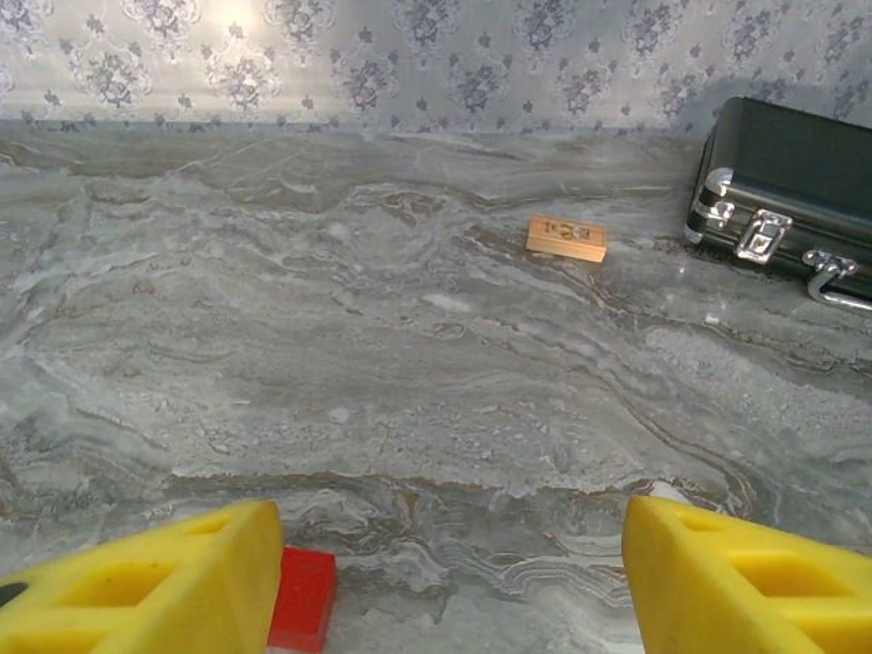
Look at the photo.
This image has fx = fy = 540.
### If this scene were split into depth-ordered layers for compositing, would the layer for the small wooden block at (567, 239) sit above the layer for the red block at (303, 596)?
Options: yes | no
no

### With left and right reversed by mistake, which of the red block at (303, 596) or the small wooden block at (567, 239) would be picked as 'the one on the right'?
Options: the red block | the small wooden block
the red block

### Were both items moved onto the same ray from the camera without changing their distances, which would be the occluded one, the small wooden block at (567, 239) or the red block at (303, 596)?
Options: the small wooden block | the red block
the small wooden block

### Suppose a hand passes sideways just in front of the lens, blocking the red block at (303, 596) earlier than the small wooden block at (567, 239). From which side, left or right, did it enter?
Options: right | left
left

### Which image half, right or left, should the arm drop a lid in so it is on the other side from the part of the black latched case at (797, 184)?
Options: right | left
left

